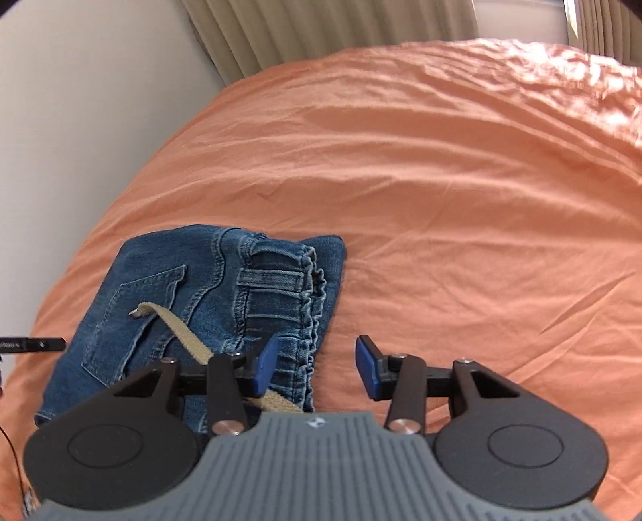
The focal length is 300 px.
Query: Find the distance between point (248, 217) and the camera.
Result: Point (248, 217) sits about 34.1 cm away.
Query: Give me the depth of point (456, 340).
Result: Somewhere near 19.0 cm.
Query: How far back from the lens is point (428, 157)?
Result: The camera is 31.5 cm from point (428, 157).
Query: Please report the distance between the lens and point (246, 455).
Result: 4.8 cm, roughly.
Query: Find the depth of point (535, 368).
Result: Looks like 15.6 cm.
Query: Which has the larger distance to the camera, point (400, 467) or point (341, 94)?
Result: Point (341, 94), by depth.
Query: If I drew a straight line from point (400, 467) to point (246, 455), how long would it be?
Result: ~2.9 cm
Query: Could you tell me how far apart point (341, 94) and point (535, 368) really are?
Result: The distance is about 55.3 cm.
